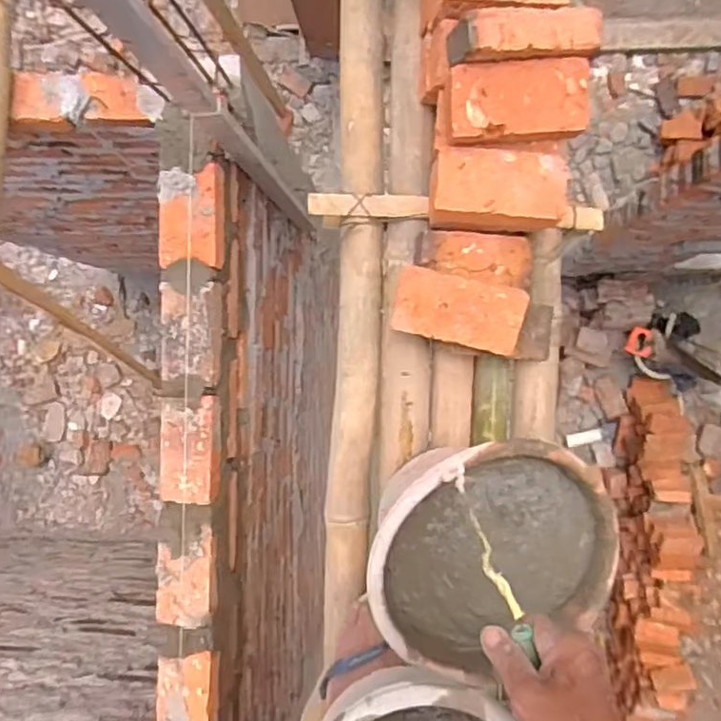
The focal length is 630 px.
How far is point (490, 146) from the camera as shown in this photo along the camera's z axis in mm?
770

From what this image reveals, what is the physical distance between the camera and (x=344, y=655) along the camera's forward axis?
0.886m

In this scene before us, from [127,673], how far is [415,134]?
189.9 cm

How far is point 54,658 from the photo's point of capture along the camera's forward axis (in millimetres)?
2106

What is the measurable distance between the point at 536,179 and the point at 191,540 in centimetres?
67.4

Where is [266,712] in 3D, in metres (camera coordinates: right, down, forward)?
(-0.195, 0.737, 1.318)

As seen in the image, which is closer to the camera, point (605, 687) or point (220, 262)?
point (605, 687)

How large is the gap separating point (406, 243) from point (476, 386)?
8.96 inches

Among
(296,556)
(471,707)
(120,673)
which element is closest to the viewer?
(471,707)

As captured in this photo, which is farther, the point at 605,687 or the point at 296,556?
the point at 296,556

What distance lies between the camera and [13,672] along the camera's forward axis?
2019 millimetres

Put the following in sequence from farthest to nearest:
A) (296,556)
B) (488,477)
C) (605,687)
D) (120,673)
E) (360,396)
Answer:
(120,673) → (296,556) → (360,396) → (488,477) → (605,687)

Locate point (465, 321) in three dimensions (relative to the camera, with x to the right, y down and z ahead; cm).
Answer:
(13.3, -4.9, 79.3)

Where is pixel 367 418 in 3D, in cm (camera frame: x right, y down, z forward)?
(1.0, 8.3, 89.9)

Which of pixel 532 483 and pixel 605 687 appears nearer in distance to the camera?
pixel 605 687

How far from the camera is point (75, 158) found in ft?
4.472

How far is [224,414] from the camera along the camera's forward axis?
97.0 centimetres

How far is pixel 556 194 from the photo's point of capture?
76.2cm

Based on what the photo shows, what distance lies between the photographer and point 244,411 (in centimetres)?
107.0

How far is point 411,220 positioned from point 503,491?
0.385 meters

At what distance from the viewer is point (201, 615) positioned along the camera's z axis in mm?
903

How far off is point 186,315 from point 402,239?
32.7 centimetres

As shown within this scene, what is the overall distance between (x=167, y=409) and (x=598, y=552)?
61.1cm
